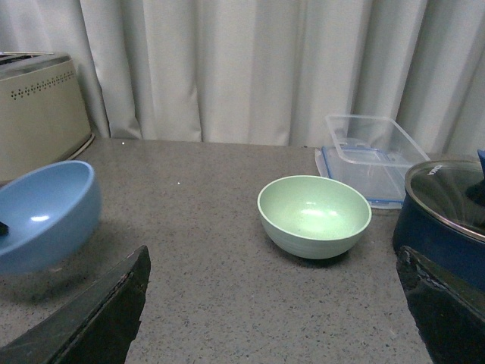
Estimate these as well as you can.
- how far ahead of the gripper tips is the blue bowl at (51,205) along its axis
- Around 22.1 centimeters.
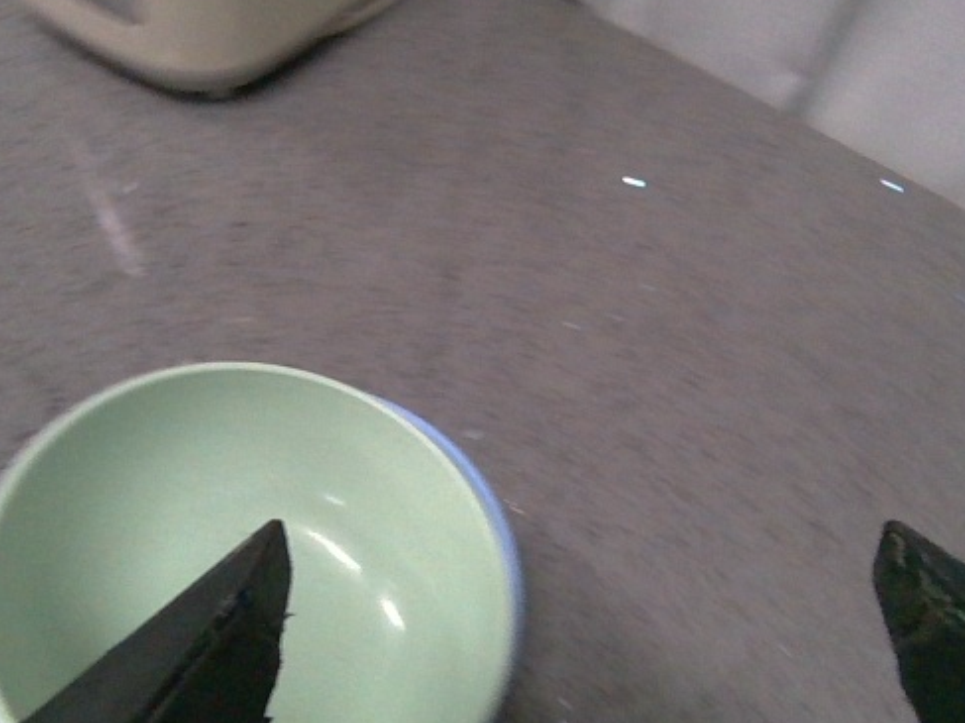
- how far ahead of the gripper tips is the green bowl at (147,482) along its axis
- Around 11.7 centimeters.
